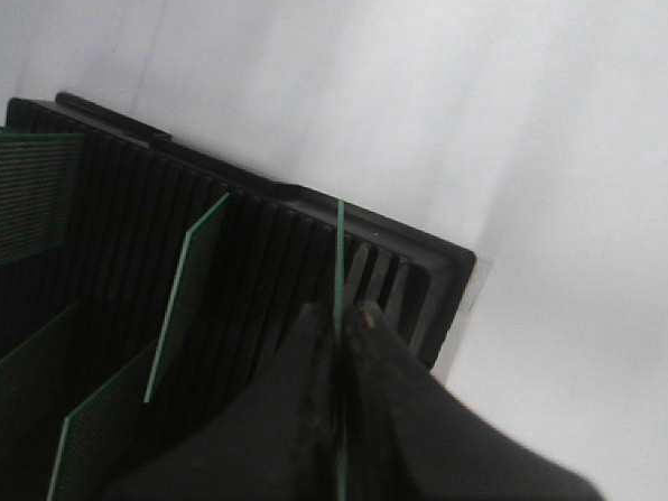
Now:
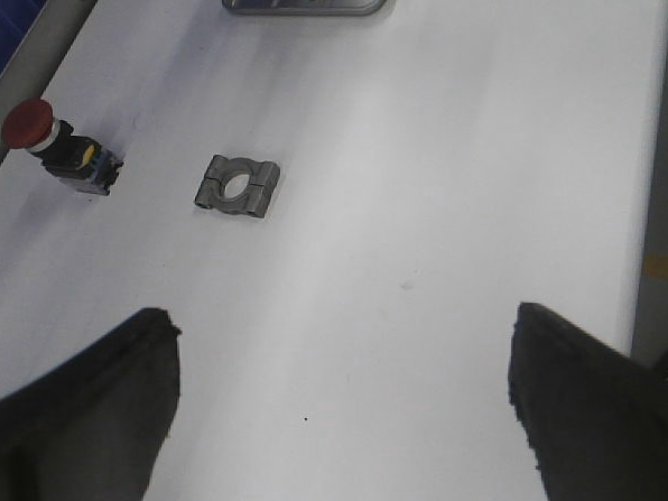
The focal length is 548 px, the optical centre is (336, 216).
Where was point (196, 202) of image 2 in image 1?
out of view
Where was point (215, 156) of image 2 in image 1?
out of view
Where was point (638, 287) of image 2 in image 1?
out of view
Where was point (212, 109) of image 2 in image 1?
out of view
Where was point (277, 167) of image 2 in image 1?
out of view
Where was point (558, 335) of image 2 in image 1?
on the gripper
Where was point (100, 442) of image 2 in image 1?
on the gripper
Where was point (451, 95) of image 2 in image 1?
out of view
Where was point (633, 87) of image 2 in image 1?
out of view
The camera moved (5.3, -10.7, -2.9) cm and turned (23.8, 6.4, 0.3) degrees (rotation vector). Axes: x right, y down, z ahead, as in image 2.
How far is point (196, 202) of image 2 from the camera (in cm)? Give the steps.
Same point in image 1: out of view, so can't triangulate
Depth ≈ 37.2 cm
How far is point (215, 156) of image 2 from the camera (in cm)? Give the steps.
Same point in image 1: out of view, so can't triangulate
Depth ≈ 38.4 cm
